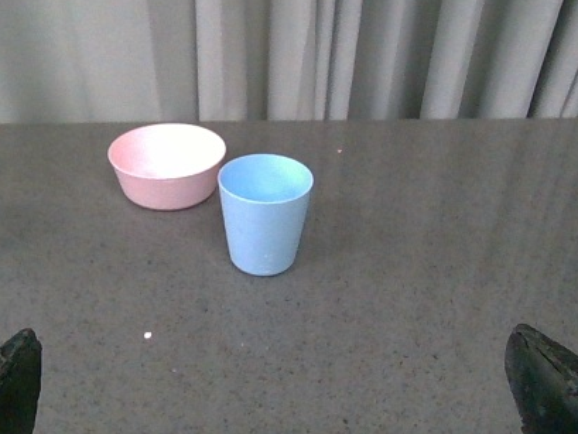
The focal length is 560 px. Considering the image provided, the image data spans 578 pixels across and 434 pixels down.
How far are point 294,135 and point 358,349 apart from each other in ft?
1.199

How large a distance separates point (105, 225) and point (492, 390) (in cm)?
35.8

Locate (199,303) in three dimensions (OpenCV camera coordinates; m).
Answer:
(-0.072, 0.069, 0.447)

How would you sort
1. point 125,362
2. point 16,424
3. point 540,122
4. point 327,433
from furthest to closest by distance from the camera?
point 540,122
point 125,362
point 327,433
point 16,424

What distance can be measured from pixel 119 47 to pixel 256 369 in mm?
463

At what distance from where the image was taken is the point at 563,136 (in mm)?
754

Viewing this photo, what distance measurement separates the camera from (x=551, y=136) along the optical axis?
0.753m

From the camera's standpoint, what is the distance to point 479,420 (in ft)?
1.230

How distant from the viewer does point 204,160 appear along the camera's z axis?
24.04 inches

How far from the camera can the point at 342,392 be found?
38.4cm

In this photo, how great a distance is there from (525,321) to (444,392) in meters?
0.107

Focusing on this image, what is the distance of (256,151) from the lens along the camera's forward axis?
676mm

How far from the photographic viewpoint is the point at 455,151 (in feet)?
2.301

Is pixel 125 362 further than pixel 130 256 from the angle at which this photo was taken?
No

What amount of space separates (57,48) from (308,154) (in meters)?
0.348

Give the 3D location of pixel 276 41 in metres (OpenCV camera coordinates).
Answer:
(-0.017, -0.216, 0.696)

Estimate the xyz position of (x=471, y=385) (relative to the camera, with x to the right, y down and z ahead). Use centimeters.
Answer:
(12.3, 11.5, 39.9)

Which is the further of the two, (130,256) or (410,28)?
(410,28)

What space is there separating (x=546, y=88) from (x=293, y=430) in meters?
0.617

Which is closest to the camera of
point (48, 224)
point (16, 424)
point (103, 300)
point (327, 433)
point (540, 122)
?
point (16, 424)

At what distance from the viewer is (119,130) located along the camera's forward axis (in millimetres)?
708

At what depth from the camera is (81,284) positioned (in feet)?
1.490

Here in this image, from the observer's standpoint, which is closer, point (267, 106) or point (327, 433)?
point (327, 433)
